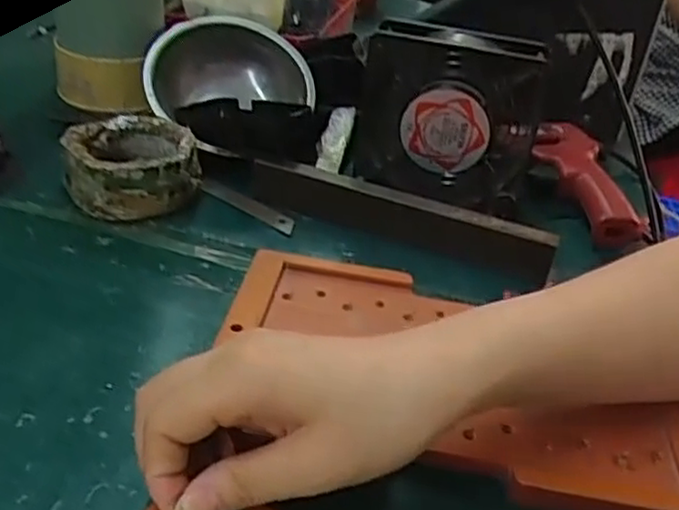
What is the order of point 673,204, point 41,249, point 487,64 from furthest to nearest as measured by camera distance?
point 673,204, point 487,64, point 41,249

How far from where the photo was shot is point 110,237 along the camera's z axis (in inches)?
17.39

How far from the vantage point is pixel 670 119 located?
129.1cm

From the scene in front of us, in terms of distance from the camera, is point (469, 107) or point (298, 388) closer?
point (298, 388)

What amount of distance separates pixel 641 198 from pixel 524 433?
332mm

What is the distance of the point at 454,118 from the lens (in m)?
0.481

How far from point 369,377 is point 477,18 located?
1.443 ft

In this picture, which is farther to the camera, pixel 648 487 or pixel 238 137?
pixel 238 137

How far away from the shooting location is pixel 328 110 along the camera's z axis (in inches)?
22.88

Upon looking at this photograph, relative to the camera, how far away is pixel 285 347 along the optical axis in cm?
26.3

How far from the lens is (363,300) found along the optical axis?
404mm

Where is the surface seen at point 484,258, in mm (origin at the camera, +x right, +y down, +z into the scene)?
(92, 2, 457)

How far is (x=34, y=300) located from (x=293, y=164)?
0.188 metres

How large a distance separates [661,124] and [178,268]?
1124 millimetres

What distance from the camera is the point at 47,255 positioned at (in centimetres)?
42.0

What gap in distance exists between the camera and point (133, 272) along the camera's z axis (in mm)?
415

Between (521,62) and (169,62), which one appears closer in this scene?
(521,62)

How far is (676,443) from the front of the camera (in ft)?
1.082

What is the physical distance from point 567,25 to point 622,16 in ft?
0.141

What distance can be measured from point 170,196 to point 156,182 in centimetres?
1.4

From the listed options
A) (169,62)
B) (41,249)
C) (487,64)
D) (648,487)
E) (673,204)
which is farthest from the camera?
(673,204)

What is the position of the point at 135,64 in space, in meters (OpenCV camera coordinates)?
(-0.159, -0.148, 0.559)

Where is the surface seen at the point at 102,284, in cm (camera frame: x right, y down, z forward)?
(-13.4, 1.7, 40.5)
